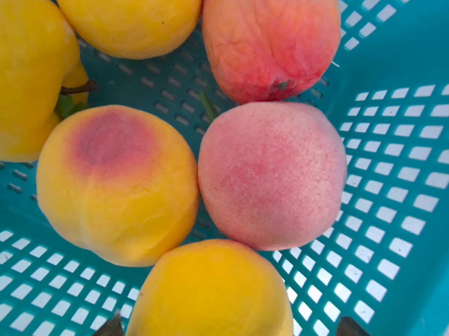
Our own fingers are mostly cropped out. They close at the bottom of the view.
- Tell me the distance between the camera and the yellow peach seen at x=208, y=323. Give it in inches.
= 3.7
